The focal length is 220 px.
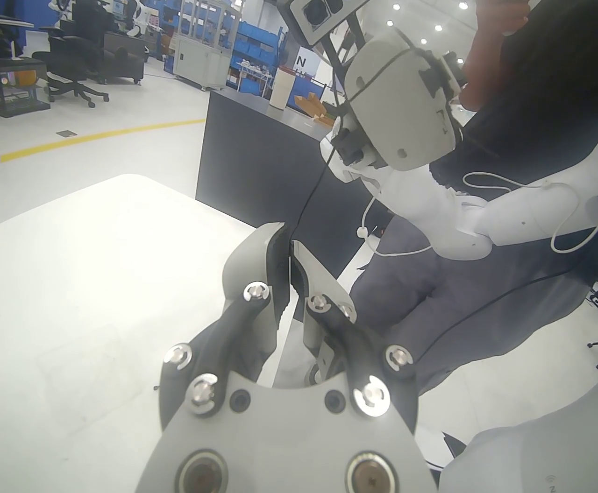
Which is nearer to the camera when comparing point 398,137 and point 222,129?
point 398,137

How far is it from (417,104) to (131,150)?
8.385ft

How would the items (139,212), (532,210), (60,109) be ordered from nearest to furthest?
(532,210)
(139,212)
(60,109)

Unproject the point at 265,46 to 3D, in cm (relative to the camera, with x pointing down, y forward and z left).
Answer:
(-432.7, 463.7, 55.7)

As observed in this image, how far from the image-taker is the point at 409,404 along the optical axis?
6.2 centimetres

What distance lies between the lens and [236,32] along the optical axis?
14.188 feet

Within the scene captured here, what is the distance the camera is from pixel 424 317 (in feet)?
1.821

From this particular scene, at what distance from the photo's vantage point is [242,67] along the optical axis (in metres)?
4.796

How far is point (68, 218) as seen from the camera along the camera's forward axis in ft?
1.470

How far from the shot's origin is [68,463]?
0.688 ft

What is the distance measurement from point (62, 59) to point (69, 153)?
1.531m

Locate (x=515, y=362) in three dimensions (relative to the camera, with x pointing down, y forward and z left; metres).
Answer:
(1.022, 1.792, -1.966)

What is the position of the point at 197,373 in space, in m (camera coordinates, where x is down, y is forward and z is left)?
(0.037, 0.064, 0.027)

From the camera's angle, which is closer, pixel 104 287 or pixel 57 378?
pixel 57 378

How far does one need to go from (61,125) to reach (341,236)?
266.4 centimetres

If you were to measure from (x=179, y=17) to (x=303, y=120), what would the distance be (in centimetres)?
567.2

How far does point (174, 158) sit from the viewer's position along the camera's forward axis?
2172 mm

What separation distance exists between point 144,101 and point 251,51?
3.049 meters

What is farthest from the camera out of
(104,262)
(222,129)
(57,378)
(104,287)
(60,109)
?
(60,109)

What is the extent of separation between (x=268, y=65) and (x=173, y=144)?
3849 millimetres

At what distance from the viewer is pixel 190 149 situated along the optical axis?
244.0 centimetres

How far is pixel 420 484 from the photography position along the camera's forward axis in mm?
44
